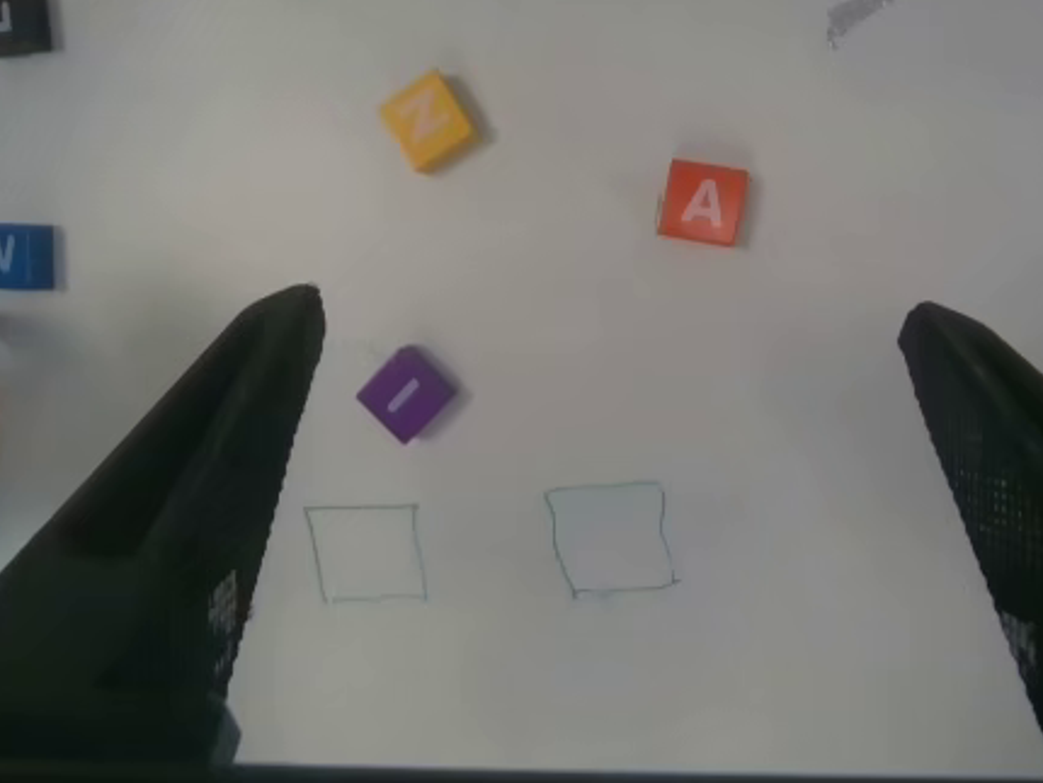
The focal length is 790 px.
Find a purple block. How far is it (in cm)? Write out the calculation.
Location: (406, 393)
Edge pixels: (379, 420), (432, 367)
Apparent size = √((432 − 379)² + (420 − 367)²) = 75 px
Real size ≈ 3.2 cm
Depth = focal length × real size ÷ apparent size = 790 × 3.2 ÷ 75 = 33.7 cm
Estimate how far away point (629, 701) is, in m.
0.348
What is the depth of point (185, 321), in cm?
35.4
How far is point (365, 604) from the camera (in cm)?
35.9
